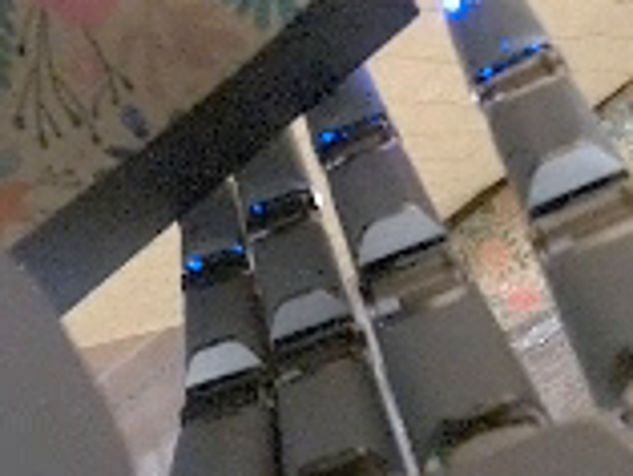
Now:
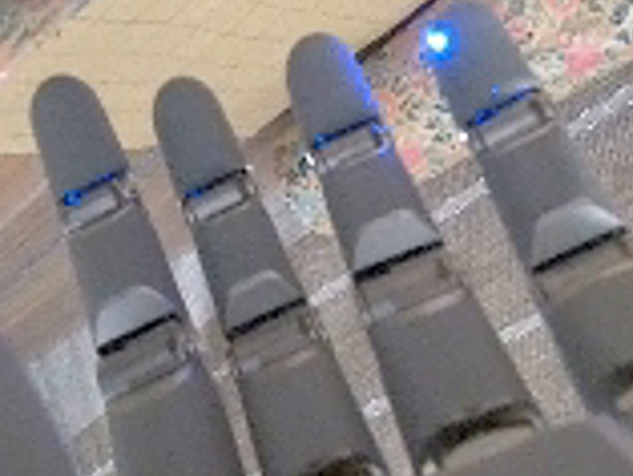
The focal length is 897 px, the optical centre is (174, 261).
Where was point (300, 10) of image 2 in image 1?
hidden
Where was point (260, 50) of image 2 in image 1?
hidden
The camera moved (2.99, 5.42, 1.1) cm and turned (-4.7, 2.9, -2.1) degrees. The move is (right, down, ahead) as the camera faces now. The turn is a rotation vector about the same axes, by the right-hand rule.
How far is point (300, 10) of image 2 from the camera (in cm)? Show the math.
Match in image 1: hidden, so can't triangulate
Depth: about 51.1 cm
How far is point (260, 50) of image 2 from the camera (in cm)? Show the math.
Match in image 1: hidden, so can't triangulate
Depth: about 54.0 cm
